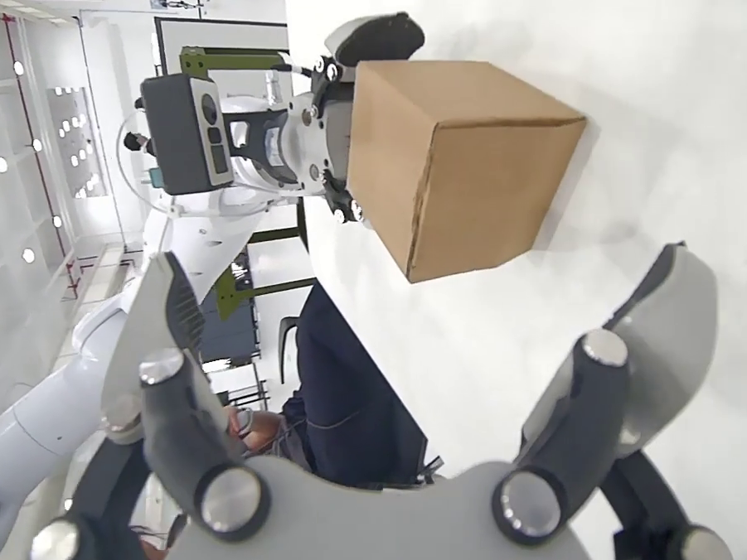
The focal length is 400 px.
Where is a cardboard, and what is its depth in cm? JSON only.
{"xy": [459, 152], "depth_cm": 16.0}
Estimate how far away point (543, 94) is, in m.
0.19
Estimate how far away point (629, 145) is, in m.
0.16
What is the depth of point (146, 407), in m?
0.07
